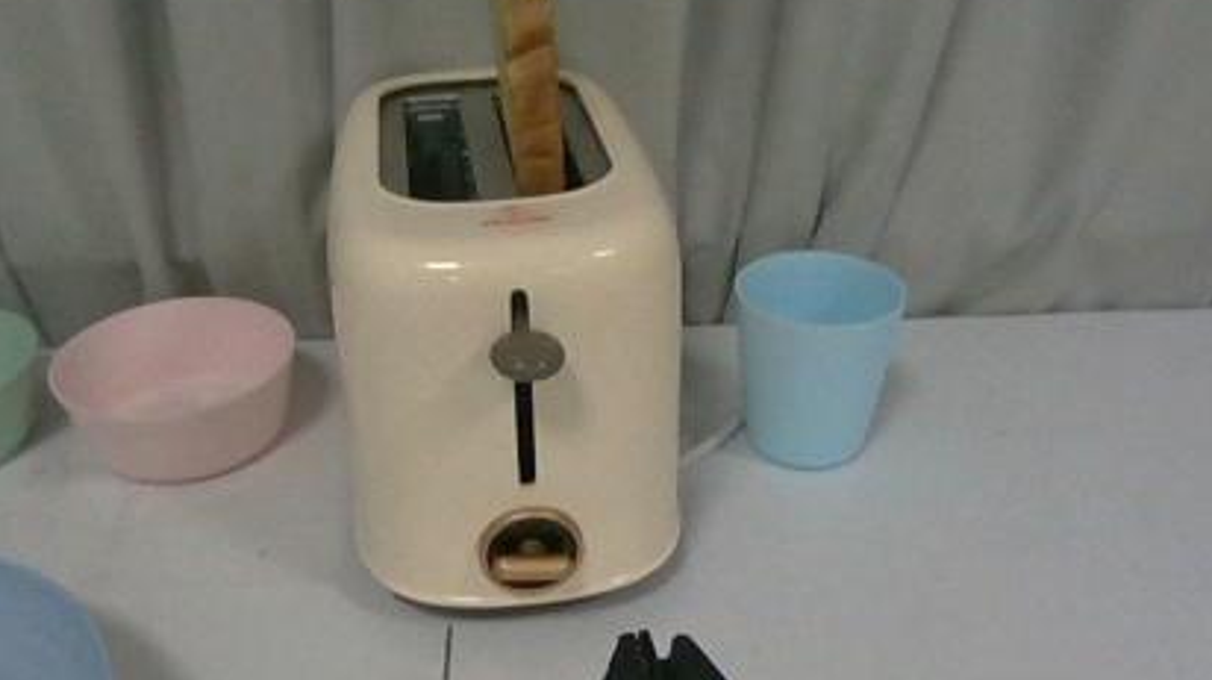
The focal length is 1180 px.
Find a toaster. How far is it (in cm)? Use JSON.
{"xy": [507, 328], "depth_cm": 40.1}
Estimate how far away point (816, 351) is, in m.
0.51
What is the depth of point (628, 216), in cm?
41.3
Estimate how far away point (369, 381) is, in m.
0.42
